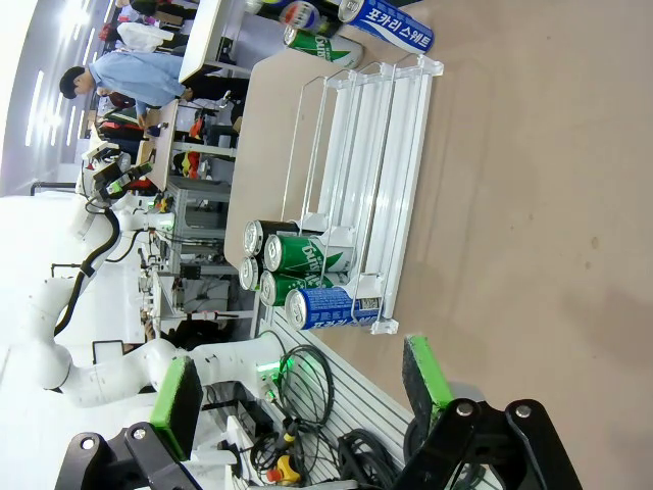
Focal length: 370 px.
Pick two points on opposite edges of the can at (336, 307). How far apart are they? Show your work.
Actual size ≈ 13.1 cm
Edge pixels: (285, 310), (379, 305)
Size in the image = √((379 − 285)² + (310 − 305)²) = 94 px
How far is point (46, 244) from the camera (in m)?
2.88
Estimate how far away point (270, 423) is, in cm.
113.2
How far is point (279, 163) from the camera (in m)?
0.82
